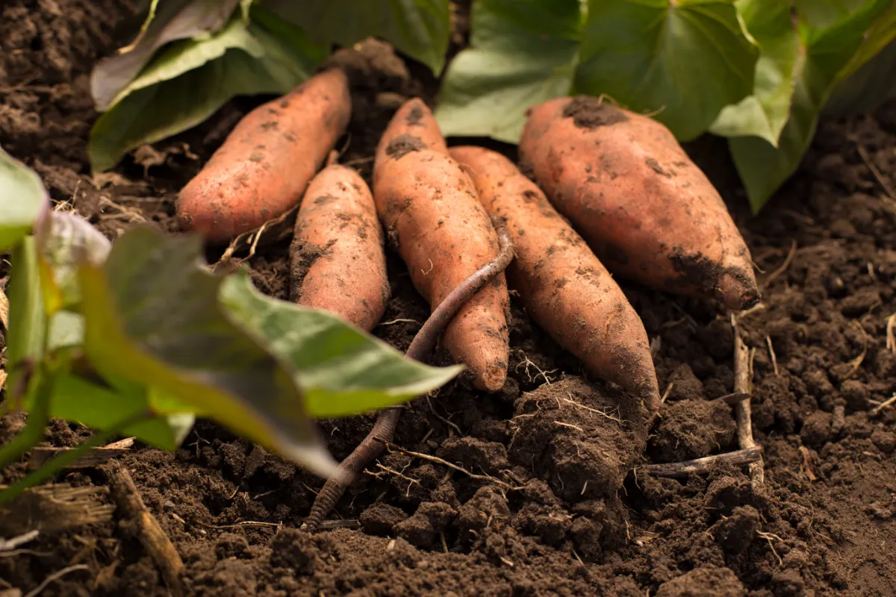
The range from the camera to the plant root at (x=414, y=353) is 63.4 centimetres.
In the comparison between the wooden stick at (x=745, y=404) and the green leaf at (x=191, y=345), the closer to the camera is the green leaf.
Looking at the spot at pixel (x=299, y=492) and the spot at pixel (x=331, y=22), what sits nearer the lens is the spot at pixel (x=299, y=492).
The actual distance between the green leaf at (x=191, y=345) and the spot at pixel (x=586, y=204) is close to 31.8 centimetres.
